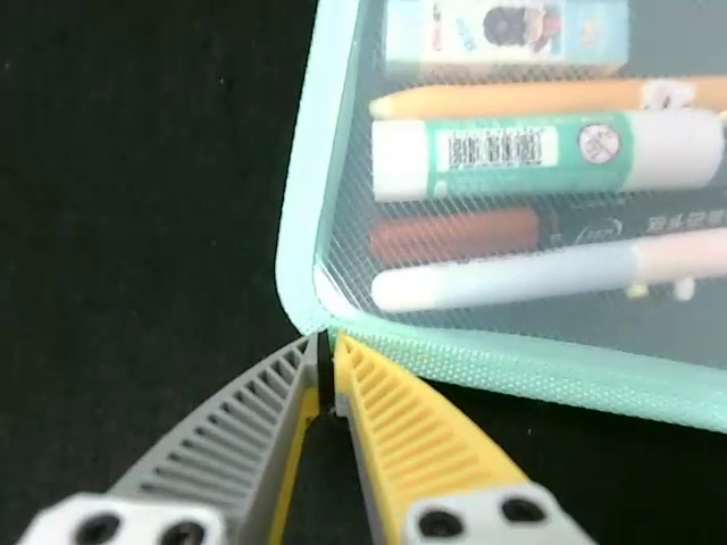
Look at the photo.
(1) Let me know the depth of pixel x=33, y=144. I need it in metres. Answer in JSON.
Solution: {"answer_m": 0.172}
(2) Where along the depth axis is pixel x=642, y=478, counting from the camera? I need it in metres. Answer in JSON.
Solution: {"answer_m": 0.140}
(3) How far off is pixel x=41, y=185 from whoever took this picture? I need it in metres. Answer in JSON.
Solution: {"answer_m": 0.169}
(4) Give the depth of pixel x=679, y=527 relative to the camera. I need it in metres. Answer in JSON.
Solution: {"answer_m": 0.137}
